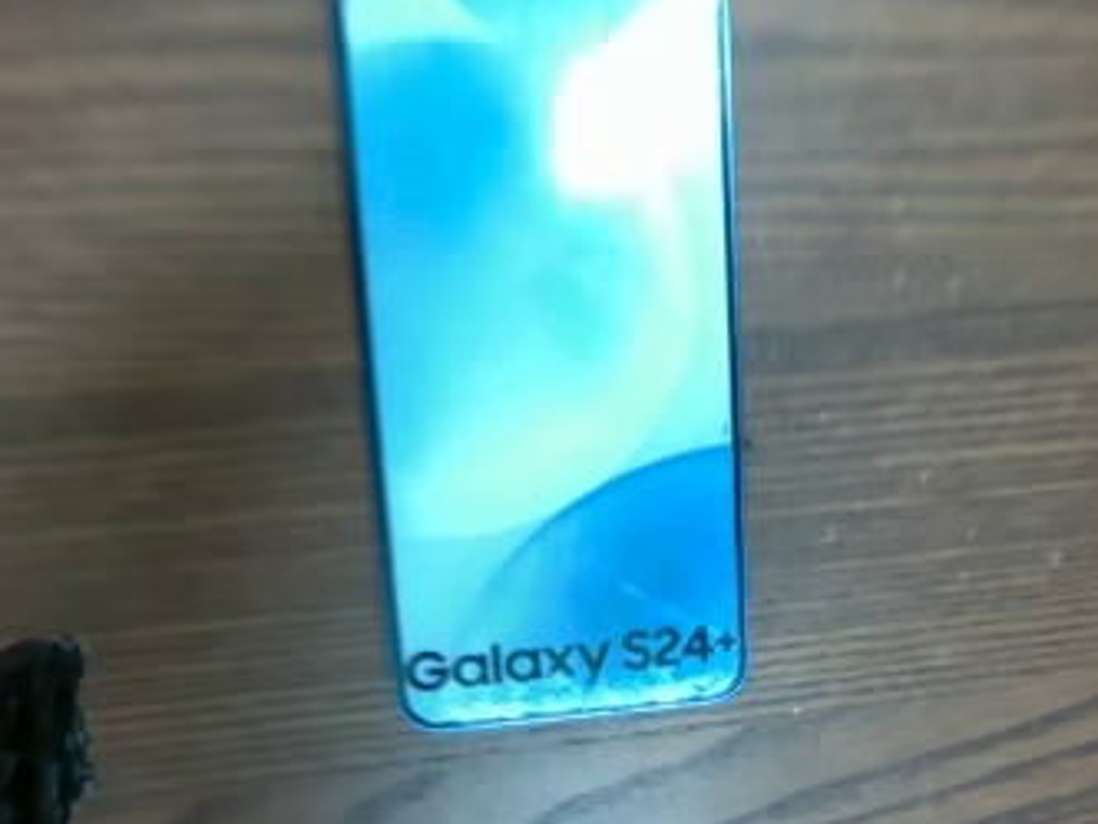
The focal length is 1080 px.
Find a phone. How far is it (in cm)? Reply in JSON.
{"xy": [537, 110], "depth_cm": 20.6}
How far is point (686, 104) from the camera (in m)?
0.210
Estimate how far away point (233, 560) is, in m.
0.226
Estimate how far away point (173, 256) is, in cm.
21.4
